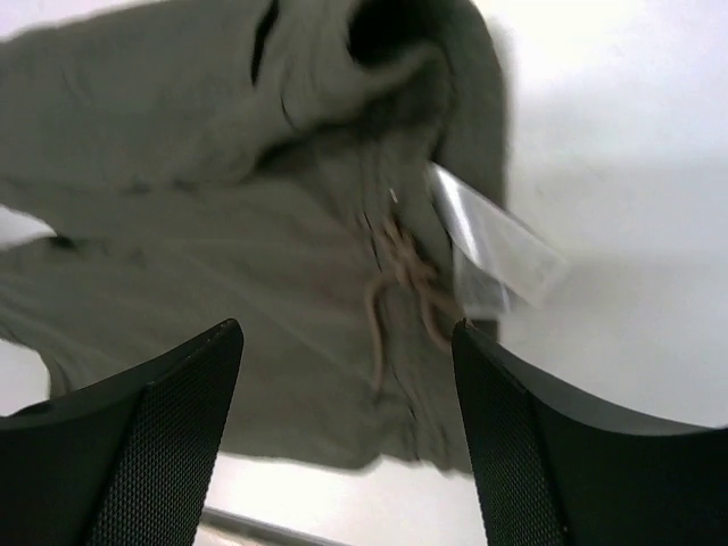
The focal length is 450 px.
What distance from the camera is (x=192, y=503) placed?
109 millimetres

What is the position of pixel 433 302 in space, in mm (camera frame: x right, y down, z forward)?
(39, 12, 251)

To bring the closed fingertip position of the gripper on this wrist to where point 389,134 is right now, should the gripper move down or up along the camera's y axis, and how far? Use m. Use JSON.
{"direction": "up", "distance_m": 0.090}

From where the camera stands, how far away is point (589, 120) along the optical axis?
0.667ft

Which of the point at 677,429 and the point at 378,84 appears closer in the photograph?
the point at 677,429

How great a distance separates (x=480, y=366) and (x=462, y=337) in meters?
0.024

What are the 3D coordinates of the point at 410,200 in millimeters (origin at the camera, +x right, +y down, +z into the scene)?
(24, -42, 235)

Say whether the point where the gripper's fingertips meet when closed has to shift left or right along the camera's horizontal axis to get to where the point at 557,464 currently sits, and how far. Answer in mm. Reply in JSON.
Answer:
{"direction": "right", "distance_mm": 37}

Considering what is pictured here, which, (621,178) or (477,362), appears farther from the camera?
(621,178)

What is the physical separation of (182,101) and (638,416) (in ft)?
0.932

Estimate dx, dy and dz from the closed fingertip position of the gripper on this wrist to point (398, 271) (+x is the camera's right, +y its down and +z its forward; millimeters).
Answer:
(26, -21, 103)

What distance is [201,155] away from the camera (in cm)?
26.9

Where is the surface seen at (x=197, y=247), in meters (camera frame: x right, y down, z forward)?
(-0.120, -0.023, 0.319)

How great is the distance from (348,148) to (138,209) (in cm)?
18.4

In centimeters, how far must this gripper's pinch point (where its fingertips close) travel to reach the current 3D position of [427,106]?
12.3

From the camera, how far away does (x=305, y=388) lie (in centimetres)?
32.7

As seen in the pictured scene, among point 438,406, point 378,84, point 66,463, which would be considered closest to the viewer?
point 66,463

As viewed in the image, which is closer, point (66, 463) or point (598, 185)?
point (66, 463)

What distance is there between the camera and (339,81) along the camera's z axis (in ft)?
0.533

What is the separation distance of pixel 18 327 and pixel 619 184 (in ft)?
1.655

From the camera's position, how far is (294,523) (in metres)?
0.420

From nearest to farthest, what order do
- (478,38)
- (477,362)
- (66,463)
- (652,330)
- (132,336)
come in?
(66,463)
(477,362)
(478,38)
(652,330)
(132,336)

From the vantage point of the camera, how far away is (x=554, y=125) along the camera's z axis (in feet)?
0.687

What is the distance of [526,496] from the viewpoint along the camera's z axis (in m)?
0.083

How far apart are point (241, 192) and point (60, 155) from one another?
0.160 m

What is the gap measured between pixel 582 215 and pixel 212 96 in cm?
21.3

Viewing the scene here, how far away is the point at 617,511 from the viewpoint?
0.189 ft
